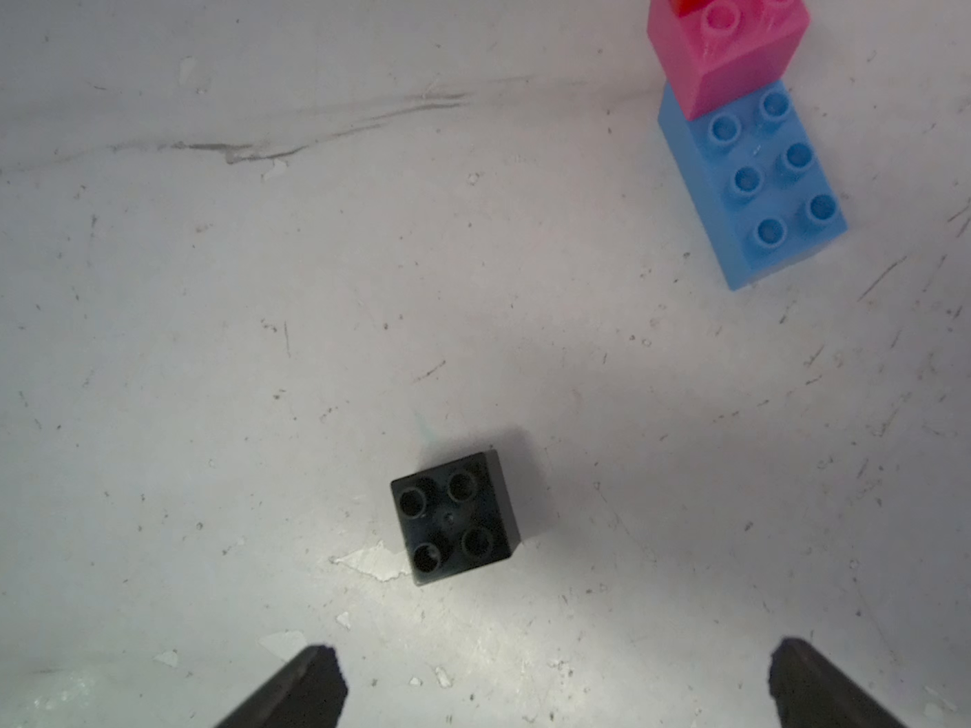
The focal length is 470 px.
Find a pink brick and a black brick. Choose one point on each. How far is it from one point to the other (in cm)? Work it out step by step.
Pink brick: at (727, 51), depth ≈ 12.6 cm
Black brick: at (453, 516), depth ≈ 14.5 cm
Offset across the image ≈ 14.5 cm
Depth offset = 14.5 − 12.6 = 1.9 cm
Distance = √(offset across the image² + depth offset²) = √(14.5² + 1.9²) = 14.6 cm
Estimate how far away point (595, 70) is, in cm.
17.0
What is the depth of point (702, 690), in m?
0.155
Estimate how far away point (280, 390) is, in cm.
17.3
